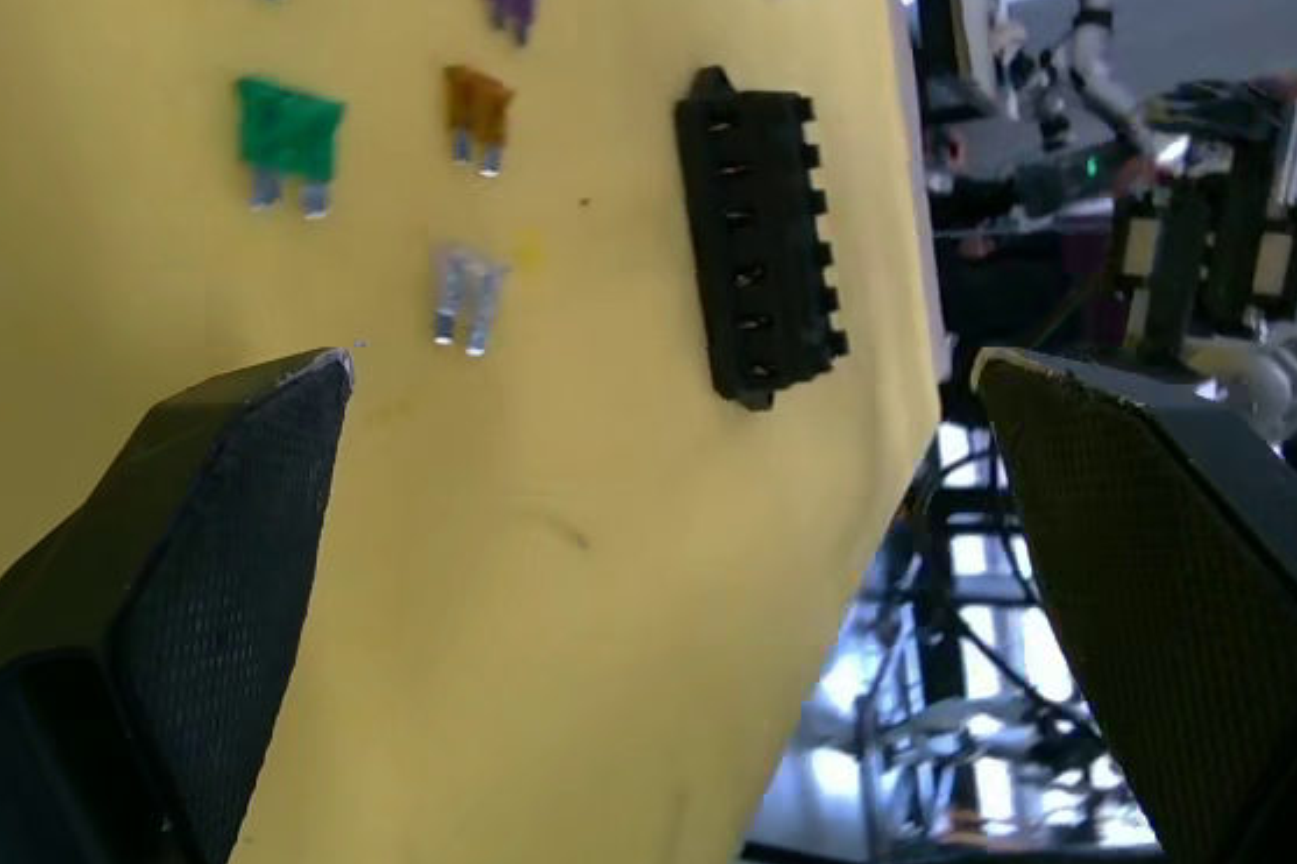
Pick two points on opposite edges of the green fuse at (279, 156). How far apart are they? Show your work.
True size: about 1.9 cm
Edges: (272, 204), (291, 89)
Size in the image = sqrt((291 - 272)^2 + (204 - 89)^2) = 117 px
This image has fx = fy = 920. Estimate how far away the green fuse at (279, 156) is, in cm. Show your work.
Distance from the camera = focal length * true size / size in the image = 920 * 1.9 / 117 = 14.9 cm
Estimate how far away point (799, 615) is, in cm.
32.0
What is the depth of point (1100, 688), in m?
0.078
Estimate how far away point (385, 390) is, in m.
0.156
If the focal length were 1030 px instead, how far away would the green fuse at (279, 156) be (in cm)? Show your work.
Distance from the camera = focal length * true size / size in the image = 1030 * 1.9 / 117 = 16.7 cm
